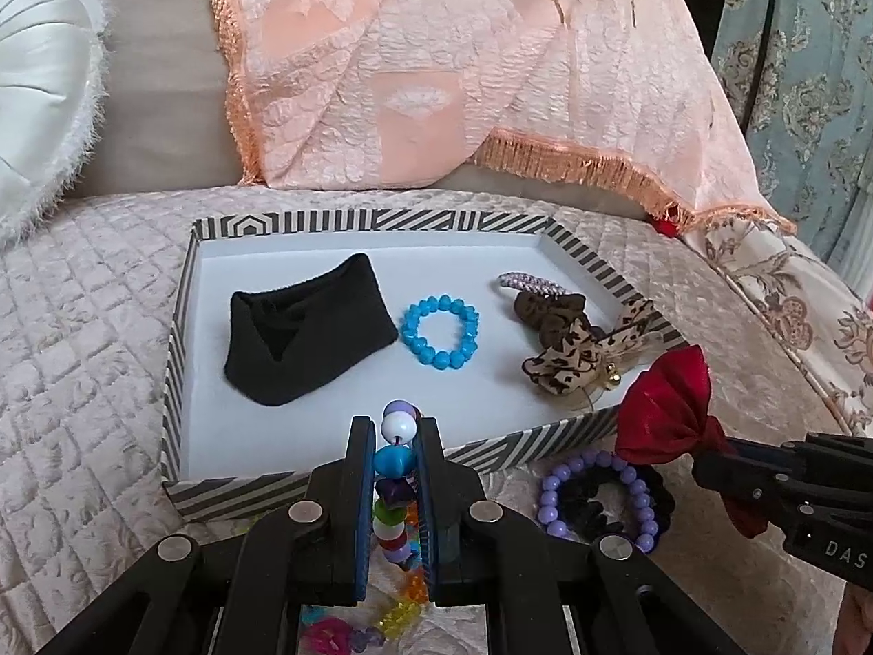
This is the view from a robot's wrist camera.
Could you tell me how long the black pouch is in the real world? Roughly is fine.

approx. 9 cm

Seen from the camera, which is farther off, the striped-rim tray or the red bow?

the striped-rim tray

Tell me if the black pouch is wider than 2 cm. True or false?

true

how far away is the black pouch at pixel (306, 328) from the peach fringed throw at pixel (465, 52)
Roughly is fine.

approx. 40 cm

